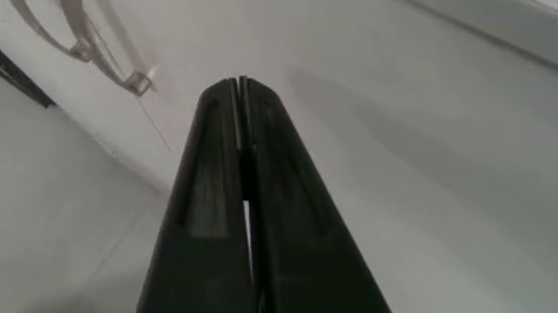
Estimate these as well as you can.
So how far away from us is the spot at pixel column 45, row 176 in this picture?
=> 96.4 cm
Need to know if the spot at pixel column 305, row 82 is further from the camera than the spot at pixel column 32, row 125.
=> no
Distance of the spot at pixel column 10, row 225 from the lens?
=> 94.1 cm
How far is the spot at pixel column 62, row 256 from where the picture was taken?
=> 92.6 cm
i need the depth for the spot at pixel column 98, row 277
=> 91.7 cm
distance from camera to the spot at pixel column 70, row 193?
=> 95.4 cm
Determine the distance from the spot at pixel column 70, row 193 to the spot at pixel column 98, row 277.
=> 18.6 cm
